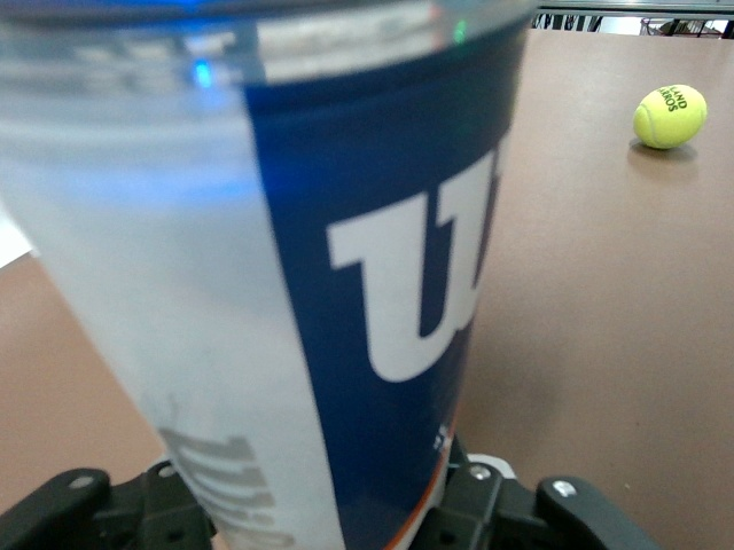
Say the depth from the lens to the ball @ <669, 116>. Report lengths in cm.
46.2 centimetres, roughly.

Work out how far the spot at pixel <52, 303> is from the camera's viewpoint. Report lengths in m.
It's 0.338 metres away.

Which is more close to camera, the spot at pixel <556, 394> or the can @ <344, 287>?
The can @ <344, 287> is the nearer one.

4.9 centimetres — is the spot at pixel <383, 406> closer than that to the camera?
nope

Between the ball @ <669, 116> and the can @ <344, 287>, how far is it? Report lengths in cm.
Around 52.9 centimetres.

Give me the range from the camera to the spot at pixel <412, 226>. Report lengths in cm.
I'd estimate 7.6 centimetres.

